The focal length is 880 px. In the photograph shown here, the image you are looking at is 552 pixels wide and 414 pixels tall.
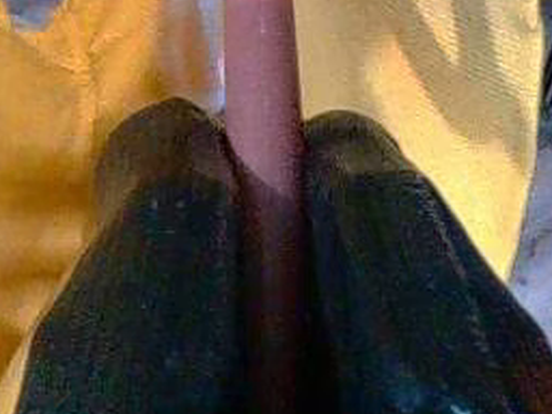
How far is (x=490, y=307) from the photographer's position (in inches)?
2.66

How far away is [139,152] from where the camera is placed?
7.9 cm

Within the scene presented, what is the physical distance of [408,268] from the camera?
0.067 m

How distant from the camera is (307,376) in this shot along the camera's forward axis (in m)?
0.076

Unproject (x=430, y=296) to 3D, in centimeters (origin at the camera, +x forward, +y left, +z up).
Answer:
(6.5, -1.1, -0.6)

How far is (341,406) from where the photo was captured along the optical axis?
65 millimetres

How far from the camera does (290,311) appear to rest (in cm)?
7.7

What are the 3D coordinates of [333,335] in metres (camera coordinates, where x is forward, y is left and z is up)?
(0.067, -0.004, -0.010)

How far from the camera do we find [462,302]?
66mm

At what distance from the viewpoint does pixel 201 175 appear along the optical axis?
0.075m

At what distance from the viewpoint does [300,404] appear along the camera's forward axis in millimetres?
75

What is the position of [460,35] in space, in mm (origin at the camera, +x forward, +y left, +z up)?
(114, -24, 22)
